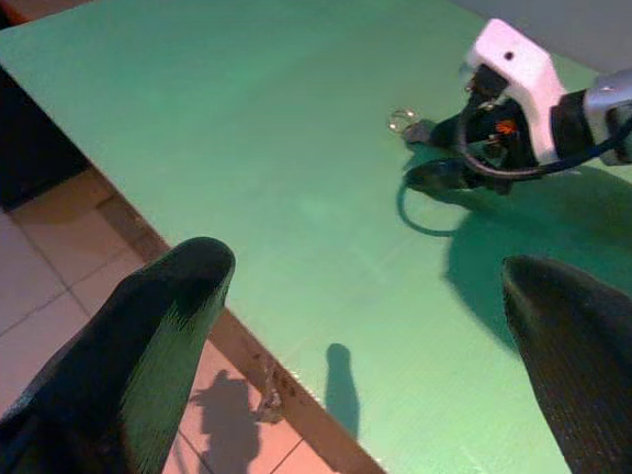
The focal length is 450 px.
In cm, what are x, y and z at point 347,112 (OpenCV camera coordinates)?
(3.1, -12.2, 43.3)

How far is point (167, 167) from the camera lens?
14.80 inches

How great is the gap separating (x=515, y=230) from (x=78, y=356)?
1.173 feet

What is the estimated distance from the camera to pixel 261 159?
0.389 meters

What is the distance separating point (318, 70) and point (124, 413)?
0.454 metres

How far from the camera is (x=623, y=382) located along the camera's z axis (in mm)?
62

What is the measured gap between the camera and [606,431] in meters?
0.065

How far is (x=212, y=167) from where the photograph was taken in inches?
14.93

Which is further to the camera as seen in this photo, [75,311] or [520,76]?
[75,311]

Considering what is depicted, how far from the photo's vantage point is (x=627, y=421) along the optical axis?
0.202 ft

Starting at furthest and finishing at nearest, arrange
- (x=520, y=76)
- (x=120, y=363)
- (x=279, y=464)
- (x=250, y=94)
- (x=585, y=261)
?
(x=279, y=464) → (x=250, y=94) → (x=585, y=261) → (x=520, y=76) → (x=120, y=363)

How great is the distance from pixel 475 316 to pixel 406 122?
8.08 inches

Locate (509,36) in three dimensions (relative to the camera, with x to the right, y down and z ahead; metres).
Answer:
(0.122, -0.127, 0.274)

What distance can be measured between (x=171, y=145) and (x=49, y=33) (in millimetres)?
220

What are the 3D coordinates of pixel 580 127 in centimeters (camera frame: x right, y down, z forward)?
(16.9, -7.0, 27.8)

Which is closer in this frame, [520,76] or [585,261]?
[520,76]

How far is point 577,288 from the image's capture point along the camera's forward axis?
0.078m

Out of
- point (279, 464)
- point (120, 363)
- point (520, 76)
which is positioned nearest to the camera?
point (120, 363)

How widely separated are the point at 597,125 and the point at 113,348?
30.4 centimetres

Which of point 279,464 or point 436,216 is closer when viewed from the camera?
point 436,216

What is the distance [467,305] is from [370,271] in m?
0.075

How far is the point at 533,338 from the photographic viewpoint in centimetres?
8.6

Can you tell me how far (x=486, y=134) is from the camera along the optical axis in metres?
0.319
